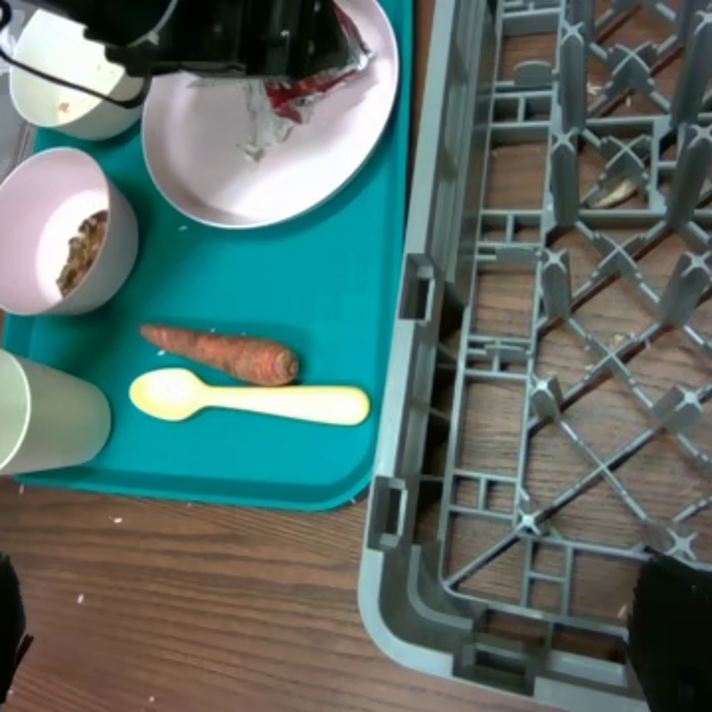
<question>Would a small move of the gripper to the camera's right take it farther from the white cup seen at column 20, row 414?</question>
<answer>yes</answer>
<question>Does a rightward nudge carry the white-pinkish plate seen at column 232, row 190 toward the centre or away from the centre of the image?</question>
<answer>toward the centre</answer>
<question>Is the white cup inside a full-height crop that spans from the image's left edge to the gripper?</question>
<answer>yes</answer>
